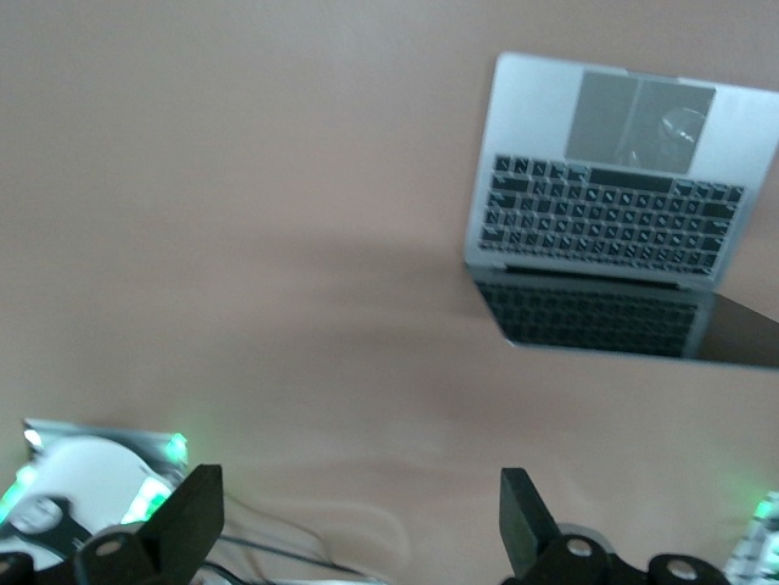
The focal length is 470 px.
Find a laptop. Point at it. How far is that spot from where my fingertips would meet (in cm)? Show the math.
Where the fingertips would meet: at (363, 476), depth ≈ 16.4 cm
Laptop: at (621, 177), depth ≈ 49.0 cm
Ahead = object depth - fingertip depth = 49.0 - 16.4 = 32.6 cm
Right of the fingertips ≈ 24.9 cm
Down from the fingertips ≈ -18.8 cm
Distance = sqrt(ahead^2 + right^2 + down^2) = sqrt(32.6^2 + 24.9^2 + (-18.8)^2) = 45.1 cm
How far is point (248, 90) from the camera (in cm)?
45.5
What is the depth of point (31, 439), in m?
0.601
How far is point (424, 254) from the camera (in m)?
0.522
